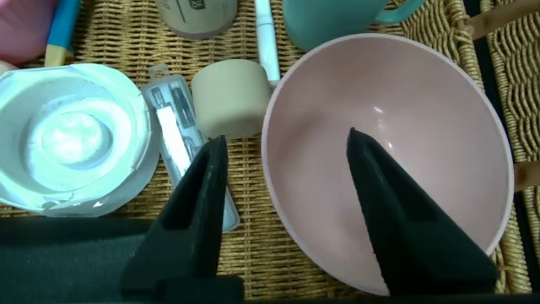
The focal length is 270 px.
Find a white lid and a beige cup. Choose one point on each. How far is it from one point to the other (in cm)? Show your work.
White lid: at (76, 119), depth: about 18.6 cm
Beige cup: at (231, 89), depth: about 17.6 cm
Offset across the image: about 11.0 cm
Depth offset = 18.6 - 17.6 = 1.0 cm
Straight-line distance = sqrt(offset across the image^2 + depth offset^2) = sqrt(11.0^2 + 1.0^2) = 11.0 cm
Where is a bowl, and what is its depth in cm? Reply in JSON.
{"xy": [374, 84], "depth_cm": 19.7}
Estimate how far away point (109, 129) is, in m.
0.193
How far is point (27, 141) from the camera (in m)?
0.181
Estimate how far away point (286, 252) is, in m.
0.206
